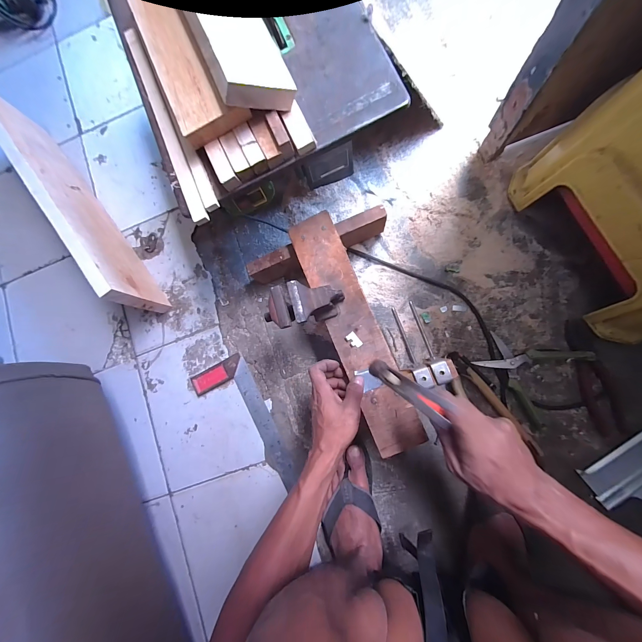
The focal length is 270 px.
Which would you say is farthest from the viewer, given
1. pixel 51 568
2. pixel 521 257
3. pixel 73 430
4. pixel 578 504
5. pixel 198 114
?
pixel 521 257

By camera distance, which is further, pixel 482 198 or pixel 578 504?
pixel 482 198

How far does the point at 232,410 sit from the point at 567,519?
0.524 metres

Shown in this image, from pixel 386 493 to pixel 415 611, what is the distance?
198 mm

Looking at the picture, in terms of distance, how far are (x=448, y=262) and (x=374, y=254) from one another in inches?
5.74

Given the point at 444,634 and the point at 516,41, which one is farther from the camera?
the point at 516,41

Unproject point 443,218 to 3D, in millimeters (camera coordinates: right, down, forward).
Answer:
(247, -207, 553)

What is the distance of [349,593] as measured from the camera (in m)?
0.259

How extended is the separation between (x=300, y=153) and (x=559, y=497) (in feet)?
1.614

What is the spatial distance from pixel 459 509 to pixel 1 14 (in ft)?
5.245

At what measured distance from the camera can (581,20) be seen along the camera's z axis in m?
0.317

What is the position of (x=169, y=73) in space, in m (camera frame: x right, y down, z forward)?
(-0.189, -0.310, 0.344)

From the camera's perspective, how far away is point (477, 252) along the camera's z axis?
54.0 centimetres

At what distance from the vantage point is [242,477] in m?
0.553

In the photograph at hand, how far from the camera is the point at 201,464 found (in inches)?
22.45

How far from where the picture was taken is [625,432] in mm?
458

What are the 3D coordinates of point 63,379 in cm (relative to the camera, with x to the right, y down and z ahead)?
(-43.9, 10.0, 46.9)

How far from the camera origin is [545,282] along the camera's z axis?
515 millimetres

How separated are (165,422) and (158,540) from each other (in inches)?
8.91

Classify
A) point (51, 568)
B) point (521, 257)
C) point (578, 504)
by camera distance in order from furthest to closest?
point (521, 257)
point (51, 568)
point (578, 504)

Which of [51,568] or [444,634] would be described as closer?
[444,634]

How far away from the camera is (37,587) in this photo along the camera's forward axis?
1.158 feet

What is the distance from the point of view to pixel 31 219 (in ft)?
2.578
